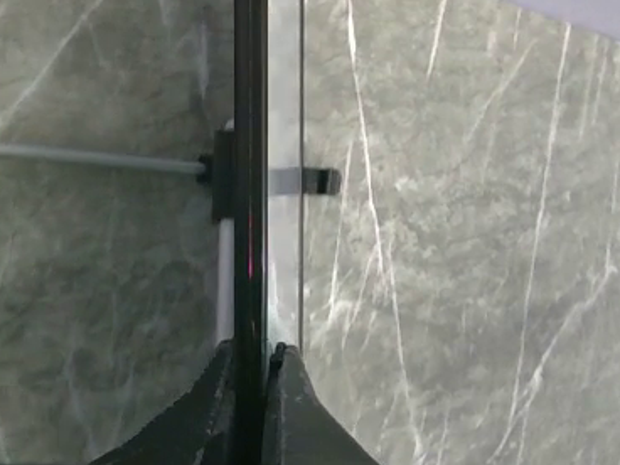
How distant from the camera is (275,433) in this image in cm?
9.1

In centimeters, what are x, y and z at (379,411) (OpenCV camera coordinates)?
(4.1, 10.7, 38.7)

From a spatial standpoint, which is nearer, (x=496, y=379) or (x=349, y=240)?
(x=349, y=240)

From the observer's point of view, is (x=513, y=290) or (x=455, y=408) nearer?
(x=455, y=408)

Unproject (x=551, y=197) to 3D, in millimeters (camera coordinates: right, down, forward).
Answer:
(183, -25, 510)

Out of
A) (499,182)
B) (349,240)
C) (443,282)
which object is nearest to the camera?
(349,240)

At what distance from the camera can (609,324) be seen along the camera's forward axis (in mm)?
578

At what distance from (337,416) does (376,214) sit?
11.7 cm

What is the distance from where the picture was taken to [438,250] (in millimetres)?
421

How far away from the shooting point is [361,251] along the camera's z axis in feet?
1.231

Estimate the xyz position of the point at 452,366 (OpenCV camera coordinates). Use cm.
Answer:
(9.3, 8.8, 43.2)

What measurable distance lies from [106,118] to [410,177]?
0.632ft

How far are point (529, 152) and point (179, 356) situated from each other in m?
0.313

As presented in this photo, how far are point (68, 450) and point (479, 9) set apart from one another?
0.366 meters

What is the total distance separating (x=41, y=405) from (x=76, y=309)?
0.134ft

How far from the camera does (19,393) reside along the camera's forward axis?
25.0cm

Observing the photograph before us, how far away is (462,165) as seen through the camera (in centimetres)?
43.6

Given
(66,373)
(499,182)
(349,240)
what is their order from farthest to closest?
1. (499,182)
2. (349,240)
3. (66,373)

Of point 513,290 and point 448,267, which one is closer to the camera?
point 448,267

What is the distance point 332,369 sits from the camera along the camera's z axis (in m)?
0.361

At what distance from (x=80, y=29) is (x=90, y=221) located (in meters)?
0.077

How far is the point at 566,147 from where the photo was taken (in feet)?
1.719

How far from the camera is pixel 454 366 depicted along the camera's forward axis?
43.3 centimetres
